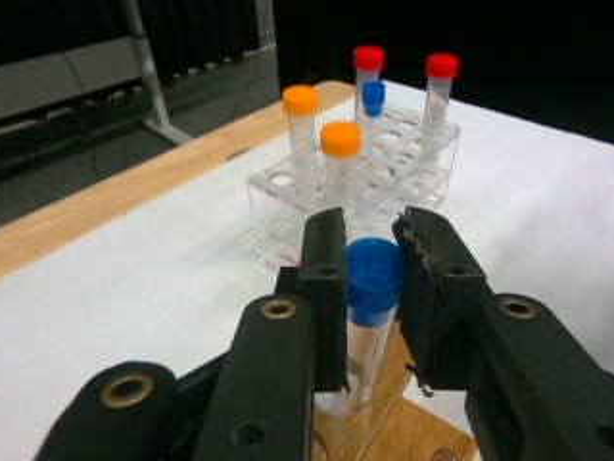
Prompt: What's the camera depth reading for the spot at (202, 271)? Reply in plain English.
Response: The distance between the camera and the spot at (202, 271) comes out to 31.2 centimetres.

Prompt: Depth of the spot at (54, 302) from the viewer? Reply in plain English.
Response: Looking through the camera, the spot at (54, 302) is about 29.3 centimetres away.

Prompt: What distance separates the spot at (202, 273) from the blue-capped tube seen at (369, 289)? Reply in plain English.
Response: The distance separating the spot at (202, 273) and the blue-capped tube seen at (369, 289) is roughly 24.0 centimetres.

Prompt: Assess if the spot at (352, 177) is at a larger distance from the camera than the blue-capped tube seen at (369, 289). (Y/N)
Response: Y

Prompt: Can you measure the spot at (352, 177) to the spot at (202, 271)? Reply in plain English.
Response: The distance from the spot at (352, 177) to the spot at (202, 271) is 14.3 centimetres.

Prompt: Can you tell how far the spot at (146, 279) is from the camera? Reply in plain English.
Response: The spot at (146, 279) lies at roughly 30.7 centimetres from the camera.

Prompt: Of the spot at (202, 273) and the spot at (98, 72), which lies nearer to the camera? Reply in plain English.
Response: Of the spot at (202, 273) and the spot at (98, 72), nearest the camera position is the spot at (202, 273).

